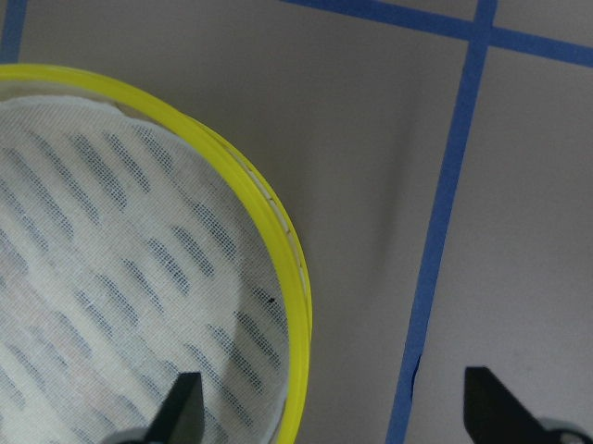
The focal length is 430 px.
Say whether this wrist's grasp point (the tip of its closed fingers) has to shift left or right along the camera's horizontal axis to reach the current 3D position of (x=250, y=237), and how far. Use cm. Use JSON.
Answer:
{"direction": "left", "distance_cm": 3.4}

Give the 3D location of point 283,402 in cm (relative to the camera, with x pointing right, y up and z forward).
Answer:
(-0.8, -8.0, 18.6)

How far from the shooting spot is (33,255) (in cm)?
19.8

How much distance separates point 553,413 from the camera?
0.225m

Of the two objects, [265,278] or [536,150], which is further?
[536,150]

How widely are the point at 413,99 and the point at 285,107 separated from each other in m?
0.065

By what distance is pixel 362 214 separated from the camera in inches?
8.66

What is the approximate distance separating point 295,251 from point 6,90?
131 millimetres

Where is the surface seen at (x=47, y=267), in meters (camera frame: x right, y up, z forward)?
(-0.118, -0.023, 0.198)

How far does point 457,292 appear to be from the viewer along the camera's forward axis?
22.2cm

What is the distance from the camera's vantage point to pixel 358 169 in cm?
21.9

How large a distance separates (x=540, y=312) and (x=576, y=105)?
10.7cm

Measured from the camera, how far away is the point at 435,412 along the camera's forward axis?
0.225 m

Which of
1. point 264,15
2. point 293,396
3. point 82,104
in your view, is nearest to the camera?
point 293,396

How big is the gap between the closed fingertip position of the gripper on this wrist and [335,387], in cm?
7.1

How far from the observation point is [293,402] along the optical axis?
0.161 m

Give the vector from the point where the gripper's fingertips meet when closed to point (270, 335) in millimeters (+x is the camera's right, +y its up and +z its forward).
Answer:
(-26, 6, 39)

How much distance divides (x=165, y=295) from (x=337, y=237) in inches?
3.49

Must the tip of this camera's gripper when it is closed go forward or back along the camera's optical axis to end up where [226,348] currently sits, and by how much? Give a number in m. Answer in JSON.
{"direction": "forward", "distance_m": 0.040}

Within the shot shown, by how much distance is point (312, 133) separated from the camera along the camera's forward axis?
0.218m

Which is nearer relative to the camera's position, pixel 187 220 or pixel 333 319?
pixel 187 220

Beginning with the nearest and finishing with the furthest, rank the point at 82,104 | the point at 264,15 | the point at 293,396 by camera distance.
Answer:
the point at 293,396 < the point at 82,104 < the point at 264,15

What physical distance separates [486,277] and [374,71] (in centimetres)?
12.0

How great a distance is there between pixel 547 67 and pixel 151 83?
0.200 metres

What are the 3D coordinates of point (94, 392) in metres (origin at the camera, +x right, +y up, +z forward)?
(-0.098, -0.082, 0.202)

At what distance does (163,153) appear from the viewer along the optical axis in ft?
0.637

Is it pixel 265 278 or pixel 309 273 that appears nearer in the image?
pixel 265 278
